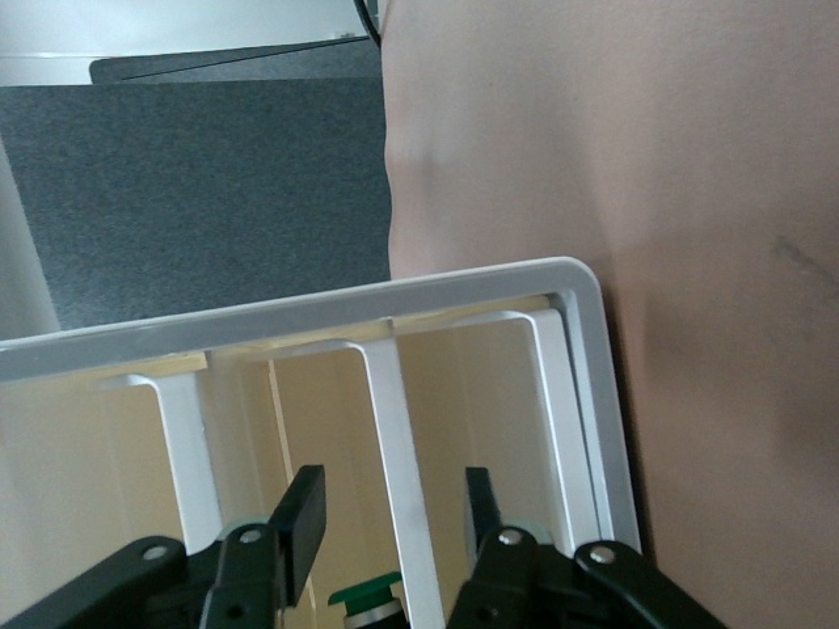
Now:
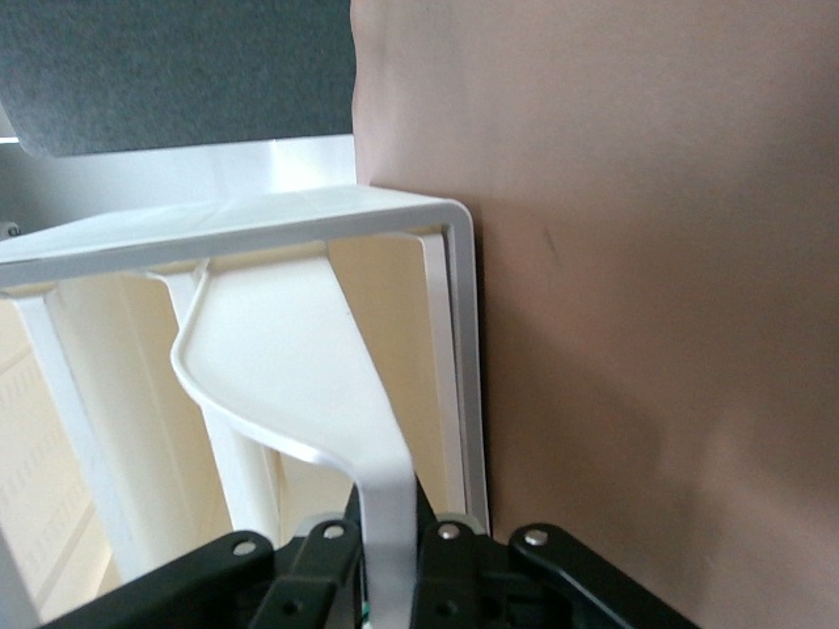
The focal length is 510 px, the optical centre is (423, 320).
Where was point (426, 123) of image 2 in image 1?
[495, 207]
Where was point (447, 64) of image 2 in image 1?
[526, 119]
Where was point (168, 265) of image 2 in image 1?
[159, 361]
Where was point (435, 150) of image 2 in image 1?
[513, 231]
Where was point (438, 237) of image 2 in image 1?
[551, 312]
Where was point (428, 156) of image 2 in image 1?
[499, 246]
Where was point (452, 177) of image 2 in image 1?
[546, 251]
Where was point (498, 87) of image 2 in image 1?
[630, 85]
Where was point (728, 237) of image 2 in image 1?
out of view
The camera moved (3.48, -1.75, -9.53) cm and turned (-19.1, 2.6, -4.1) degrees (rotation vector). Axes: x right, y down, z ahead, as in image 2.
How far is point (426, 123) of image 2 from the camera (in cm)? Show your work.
Same point in image 1: (495, 207)
Lens distortion: small
With the camera's turn undone = (495, 207) rotated by (19.1, -2.6, 4.1) degrees = (496, 14)
Parallax in y = 14 − 123 = -109 px
Pixels from centre = 14 − 320 = -306 px
Depth = (focal length × move down − pixels from centre × move ahead) / parallax = (510 × (-1.75) − (-306) × (-9.53)) / (-109) = (-892.5 − 2916.18) / (-109) = -3808.68 / (-109) = 34.9 cm
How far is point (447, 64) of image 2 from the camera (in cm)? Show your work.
Same point in image 1: (526, 119)
Lens distortion: small
With the camera's turn undone = (526, 119) rotated by (19.1, -2.6, 4.1) degrees = (546, -104)
Parallax in y = -104 − 64 = -168 px
Pixels from centre = -104 − 320 = -424 px
Depth = (focal length × move down − pixels from centre × move ahead) / parallax = (510 × (-1.75) − (-424) × (-9.53)) / (-168) = (-892.5 − 4040.72) / (-168) = -4933.22 / (-168) = 29.4 cm
